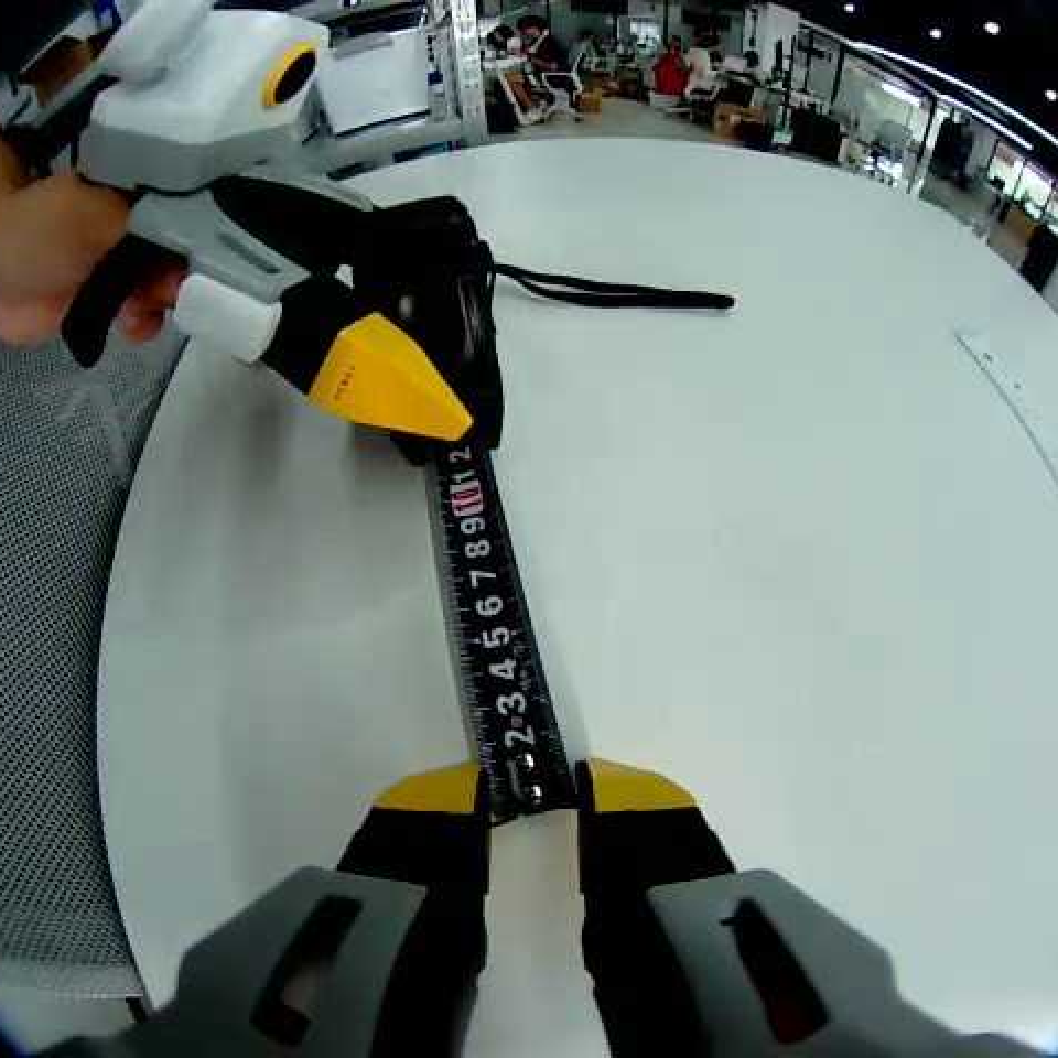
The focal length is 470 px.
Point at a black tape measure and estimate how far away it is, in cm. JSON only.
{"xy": [514, 732], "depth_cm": 11.5}
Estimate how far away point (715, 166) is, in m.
0.362
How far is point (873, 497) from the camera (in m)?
0.161
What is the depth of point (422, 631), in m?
0.146
